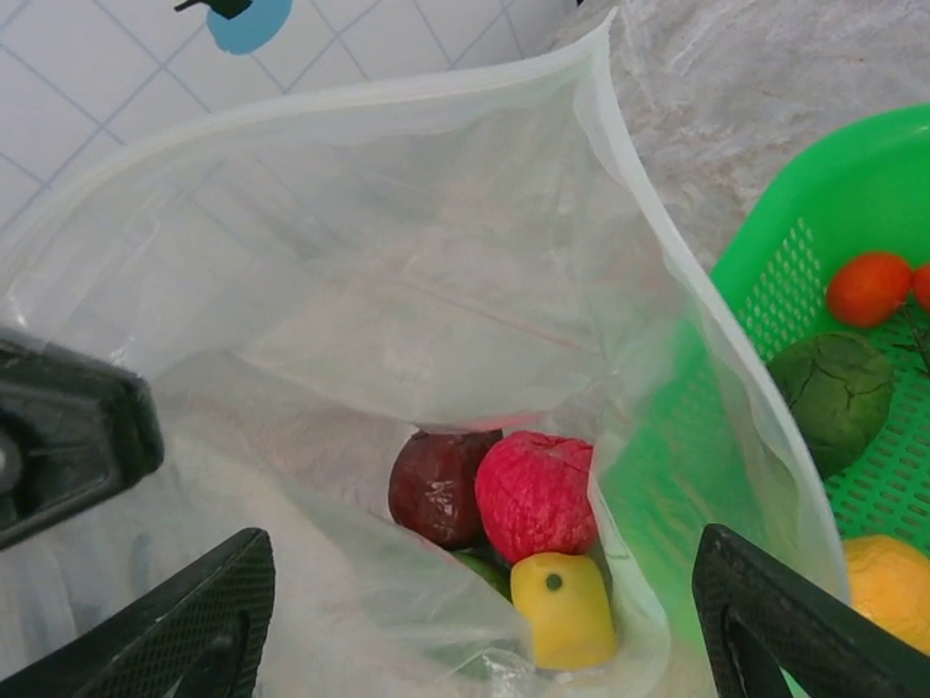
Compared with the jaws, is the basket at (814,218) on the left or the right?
Going by the photo, right.
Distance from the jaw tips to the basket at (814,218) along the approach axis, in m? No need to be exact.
The basket at (814,218) is 0.22 meters ahead.
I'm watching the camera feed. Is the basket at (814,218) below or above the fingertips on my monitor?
The basket at (814,218) appears above the fingertips in the photo.
